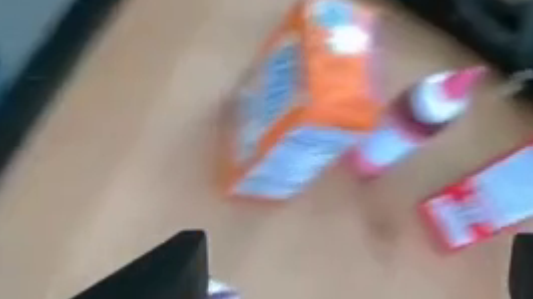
farther from camera: the orange box or the pink bottle?
(A) the orange box
(B) the pink bottle
Answer: B
Give your best guess for how wide the pink bottle is.
(A) 3.1cm
(B) 1.6cm
Answer: A
